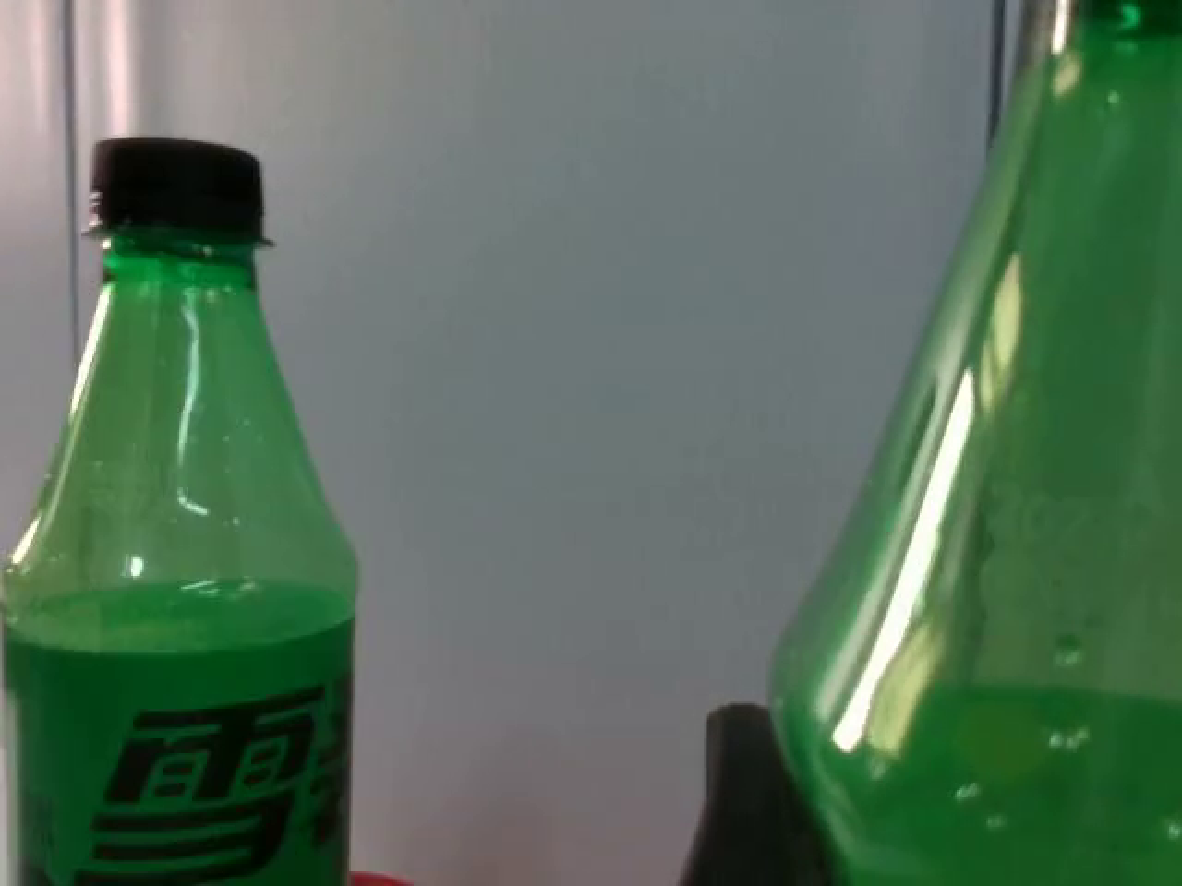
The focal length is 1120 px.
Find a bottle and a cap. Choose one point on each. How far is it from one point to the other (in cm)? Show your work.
Bottle: pixel (181, 571), depth ≈ 19.3 cm
Cap: pixel (150, 183), depth ≈ 19.4 cm
Offset across the image ≈ 6.6 cm
Depth offset = 19.4 − 19.3 = 0.1 cm
Straight-line distance = √(offset across the image² + depth offset²) = √(6.6² + 0.1²) = 6.6 cm
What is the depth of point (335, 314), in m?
0.396
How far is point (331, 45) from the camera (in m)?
0.391
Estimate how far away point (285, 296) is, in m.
0.410
